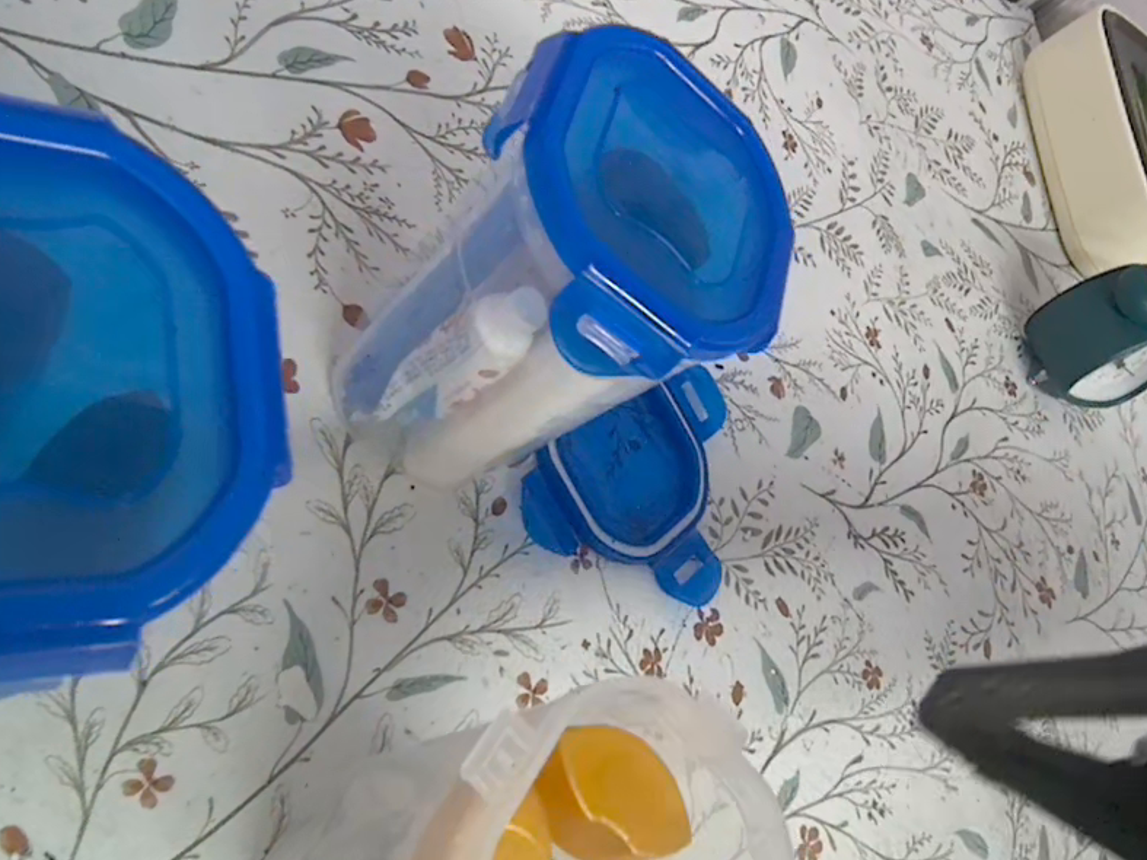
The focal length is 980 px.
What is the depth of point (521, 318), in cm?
25.4
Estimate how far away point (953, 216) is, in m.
0.620
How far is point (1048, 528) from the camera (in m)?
0.575
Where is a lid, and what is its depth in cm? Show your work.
Location: (658, 193)
Edges: (584, 31), (706, 357)
Apparent size = sqrt((706 - 584)**2 + (357 - 31)**2) = 348 px
True size ~ 8.2 cm
Distance = focal length * true size / apparent size = 980 * 8.2 / 348 = 23.1 cm
